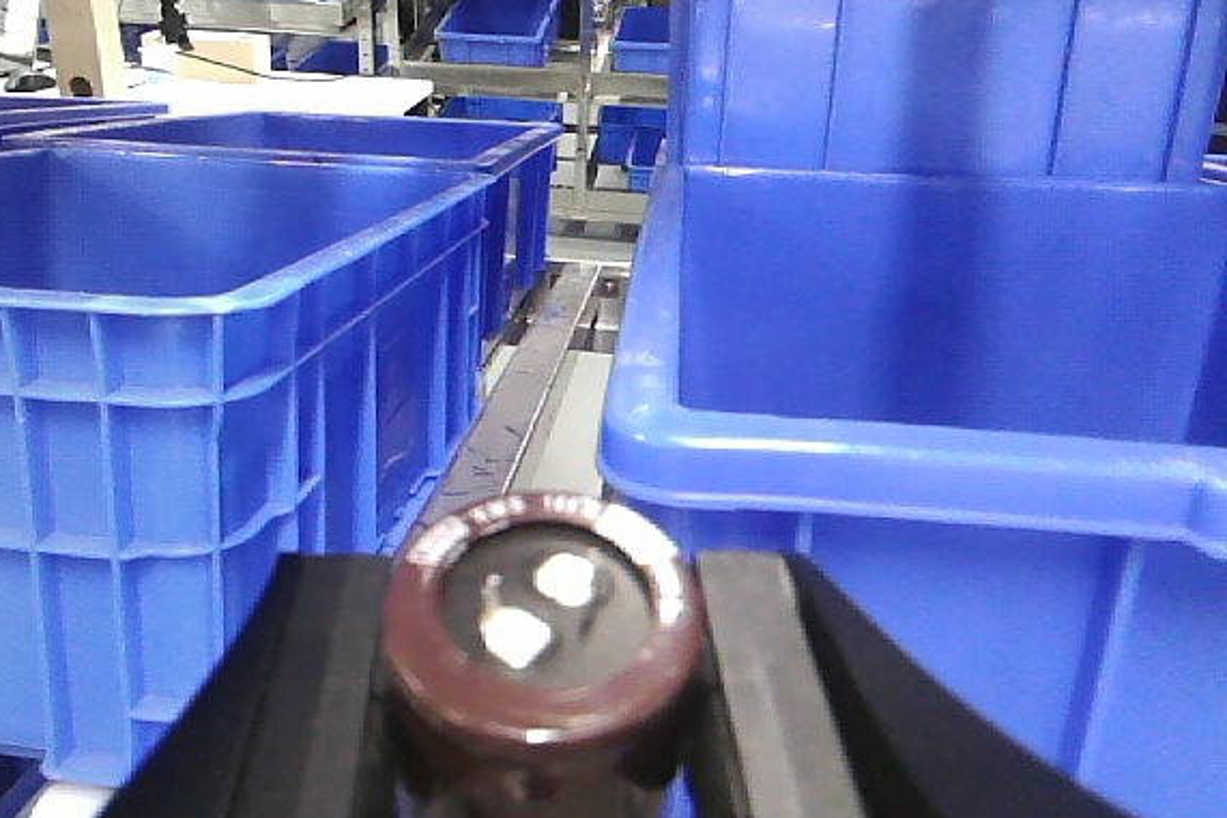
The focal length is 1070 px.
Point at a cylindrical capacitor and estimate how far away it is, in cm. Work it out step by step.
Pixel: (542, 638)
Edges: (394, 692), (684, 692)
Size in pixels = 684 - 394 = 290 px
True size ~ 2.4 cm
Distance from the camera = focal length * true size / size in pixels = 1070 * 2.4 / 290 = 8.9 cm
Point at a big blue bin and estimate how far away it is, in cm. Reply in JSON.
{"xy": [942, 387], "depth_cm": 65.5}
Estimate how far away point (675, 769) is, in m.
0.097
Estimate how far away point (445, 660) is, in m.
0.091
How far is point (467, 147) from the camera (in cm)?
102.3
